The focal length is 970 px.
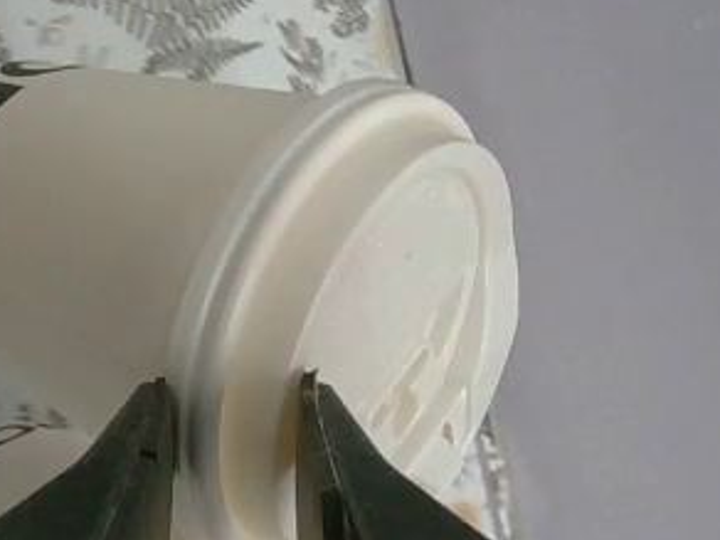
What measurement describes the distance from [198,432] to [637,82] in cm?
31.1

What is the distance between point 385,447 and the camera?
0.575 feet

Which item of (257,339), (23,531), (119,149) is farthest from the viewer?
(119,149)

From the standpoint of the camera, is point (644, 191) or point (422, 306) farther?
point (644, 191)

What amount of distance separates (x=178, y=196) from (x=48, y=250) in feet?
0.096

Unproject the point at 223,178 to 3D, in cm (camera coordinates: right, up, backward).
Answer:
(-2.1, 1.4, -14.5)

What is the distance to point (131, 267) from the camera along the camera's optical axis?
14.7 cm

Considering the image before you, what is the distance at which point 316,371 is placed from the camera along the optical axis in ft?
0.486

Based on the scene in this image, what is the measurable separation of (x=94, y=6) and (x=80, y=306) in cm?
21.5

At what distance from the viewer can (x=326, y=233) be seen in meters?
0.142

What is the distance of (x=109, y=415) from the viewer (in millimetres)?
156

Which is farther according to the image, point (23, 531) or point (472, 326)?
point (472, 326)

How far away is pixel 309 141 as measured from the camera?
0.142m

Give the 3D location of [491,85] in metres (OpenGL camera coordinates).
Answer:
(0.059, 0.084, -0.449)

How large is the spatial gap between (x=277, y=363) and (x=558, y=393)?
38.2 cm

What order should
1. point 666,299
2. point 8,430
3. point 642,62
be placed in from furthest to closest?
point 666,299 > point 642,62 > point 8,430

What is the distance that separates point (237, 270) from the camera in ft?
0.444

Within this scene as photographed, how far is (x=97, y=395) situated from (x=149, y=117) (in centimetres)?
4.8

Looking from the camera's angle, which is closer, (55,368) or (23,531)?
(23,531)

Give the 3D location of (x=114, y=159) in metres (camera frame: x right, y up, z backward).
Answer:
(-0.041, 0.019, -0.159)

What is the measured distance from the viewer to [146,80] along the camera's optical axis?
0.186 m

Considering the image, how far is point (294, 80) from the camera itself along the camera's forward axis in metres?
0.406

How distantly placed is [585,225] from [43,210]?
32.5 centimetres
